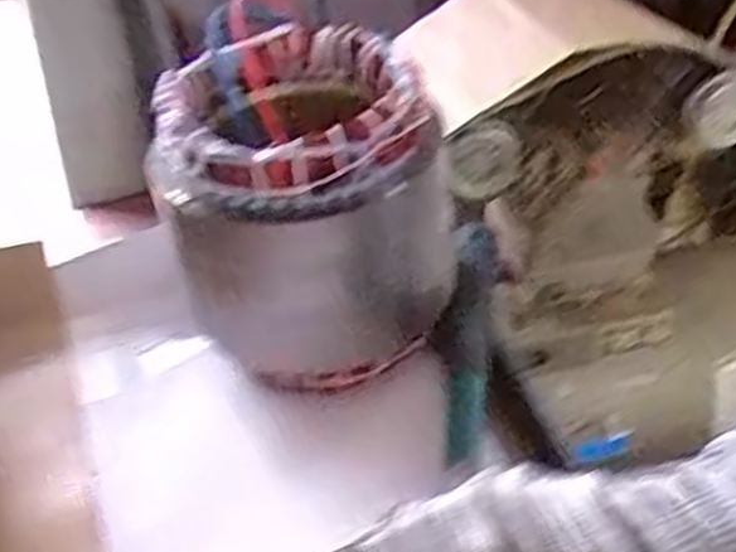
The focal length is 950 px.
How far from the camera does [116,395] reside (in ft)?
1.78

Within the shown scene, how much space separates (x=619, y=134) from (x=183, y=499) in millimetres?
726

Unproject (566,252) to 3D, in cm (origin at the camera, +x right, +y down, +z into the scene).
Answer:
(22.9, -2.7, 109.3)

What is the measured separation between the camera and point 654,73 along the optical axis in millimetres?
1021

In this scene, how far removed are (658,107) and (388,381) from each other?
0.65m

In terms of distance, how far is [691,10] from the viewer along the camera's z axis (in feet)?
4.51

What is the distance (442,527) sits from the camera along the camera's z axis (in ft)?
0.67

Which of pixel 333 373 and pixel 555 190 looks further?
pixel 555 190

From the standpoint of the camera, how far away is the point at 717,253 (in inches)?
46.54

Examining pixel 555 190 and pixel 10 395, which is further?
pixel 555 190

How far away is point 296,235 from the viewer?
0.46 metres

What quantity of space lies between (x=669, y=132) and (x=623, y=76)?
0.403 feet

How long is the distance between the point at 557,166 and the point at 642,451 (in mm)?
383

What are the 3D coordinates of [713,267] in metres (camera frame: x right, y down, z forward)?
(0.428, -0.010, 1.168)

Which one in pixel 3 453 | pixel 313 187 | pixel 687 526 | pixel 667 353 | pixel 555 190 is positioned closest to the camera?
pixel 687 526

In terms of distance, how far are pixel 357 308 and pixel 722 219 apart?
40.10 inches

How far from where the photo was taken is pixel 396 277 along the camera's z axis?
0.50m

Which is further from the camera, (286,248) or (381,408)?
(381,408)

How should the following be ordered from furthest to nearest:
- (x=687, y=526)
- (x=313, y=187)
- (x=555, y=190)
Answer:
1. (x=555, y=190)
2. (x=313, y=187)
3. (x=687, y=526)

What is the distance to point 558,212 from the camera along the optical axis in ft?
3.49

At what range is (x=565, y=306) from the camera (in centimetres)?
111.9

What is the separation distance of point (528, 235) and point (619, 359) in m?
0.22

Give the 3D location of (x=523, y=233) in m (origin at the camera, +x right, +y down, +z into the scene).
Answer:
(0.174, -0.047, 1.057)
